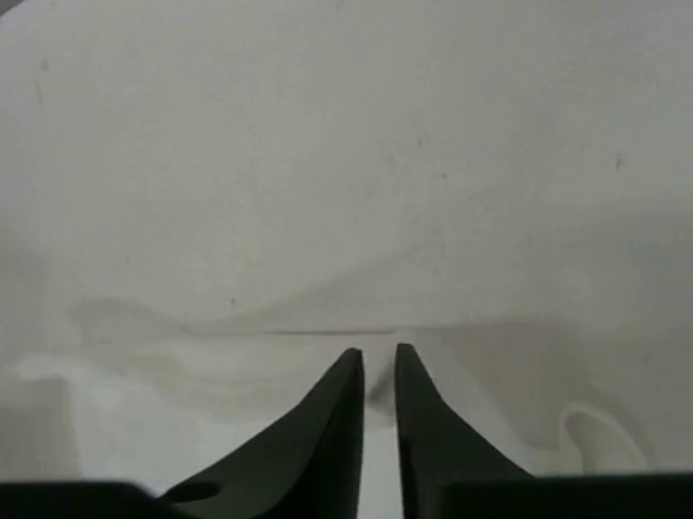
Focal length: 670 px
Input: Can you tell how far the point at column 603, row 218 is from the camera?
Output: Approx. 0.204 m.
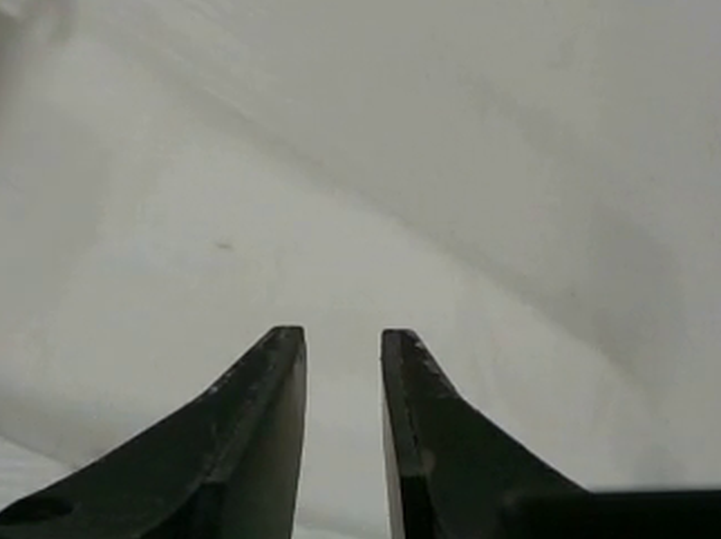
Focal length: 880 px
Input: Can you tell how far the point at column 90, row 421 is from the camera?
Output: Approx. 0.235 m.
